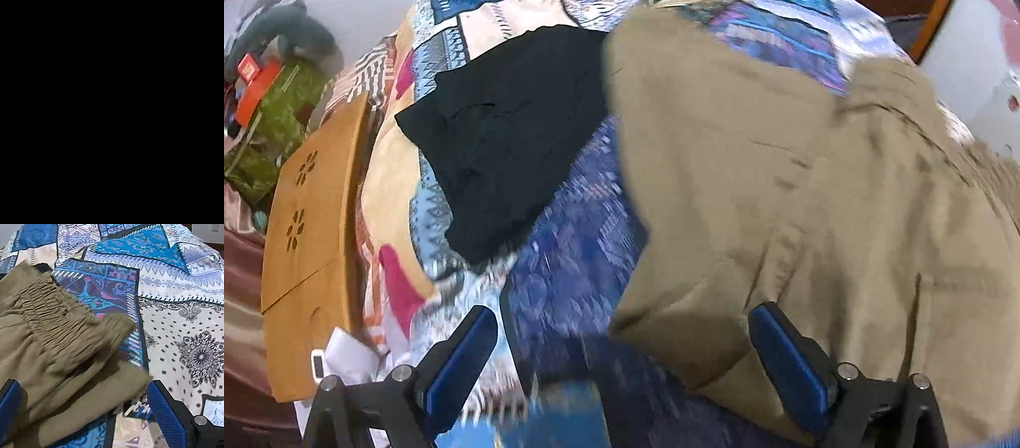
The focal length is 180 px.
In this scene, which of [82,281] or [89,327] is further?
[82,281]

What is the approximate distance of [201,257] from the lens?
40.1cm

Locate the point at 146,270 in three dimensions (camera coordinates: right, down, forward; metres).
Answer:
(0.078, -0.142, 0.377)

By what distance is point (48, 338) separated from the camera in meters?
0.137

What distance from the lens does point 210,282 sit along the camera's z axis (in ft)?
1.266

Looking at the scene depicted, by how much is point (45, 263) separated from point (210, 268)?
1.631 feet

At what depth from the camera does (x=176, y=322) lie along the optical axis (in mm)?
322

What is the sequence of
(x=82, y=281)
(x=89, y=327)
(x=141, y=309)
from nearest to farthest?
(x=89, y=327)
(x=141, y=309)
(x=82, y=281)

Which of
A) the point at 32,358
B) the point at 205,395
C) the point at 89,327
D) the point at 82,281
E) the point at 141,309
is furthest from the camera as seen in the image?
the point at 82,281

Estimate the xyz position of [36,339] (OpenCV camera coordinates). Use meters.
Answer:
(-0.059, 0.003, 0.135)

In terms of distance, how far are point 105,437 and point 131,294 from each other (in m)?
0.279

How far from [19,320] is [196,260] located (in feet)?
1.463

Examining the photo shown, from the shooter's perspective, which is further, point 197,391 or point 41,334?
point 197,391

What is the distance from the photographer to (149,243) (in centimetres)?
51.7

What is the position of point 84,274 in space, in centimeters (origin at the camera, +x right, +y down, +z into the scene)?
(-5.2, -12.3, 35.0)

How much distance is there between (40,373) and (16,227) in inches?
65.56

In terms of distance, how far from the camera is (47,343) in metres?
0.135

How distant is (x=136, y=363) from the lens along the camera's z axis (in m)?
0.200

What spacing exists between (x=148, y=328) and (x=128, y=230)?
464mm

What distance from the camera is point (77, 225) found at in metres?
0.626

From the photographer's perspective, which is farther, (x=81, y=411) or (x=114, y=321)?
(x=114, y=321)

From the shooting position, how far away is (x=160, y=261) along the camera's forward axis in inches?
15.40
